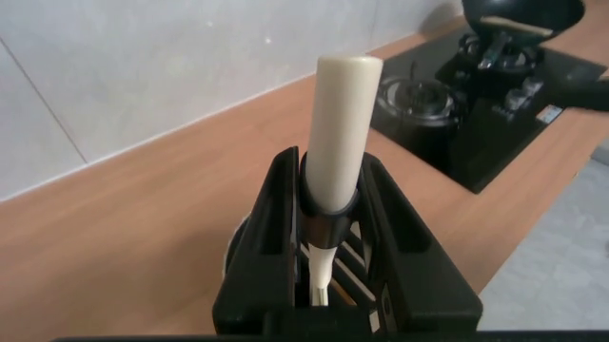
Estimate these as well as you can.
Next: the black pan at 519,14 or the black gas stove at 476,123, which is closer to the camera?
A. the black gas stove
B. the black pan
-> A
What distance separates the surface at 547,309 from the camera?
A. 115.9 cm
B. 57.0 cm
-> A
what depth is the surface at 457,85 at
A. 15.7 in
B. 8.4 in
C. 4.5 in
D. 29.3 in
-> D
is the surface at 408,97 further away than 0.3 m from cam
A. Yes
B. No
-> A
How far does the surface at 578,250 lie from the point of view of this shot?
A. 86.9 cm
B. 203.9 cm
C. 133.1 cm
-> C
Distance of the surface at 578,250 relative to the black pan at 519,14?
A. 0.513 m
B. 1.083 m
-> B
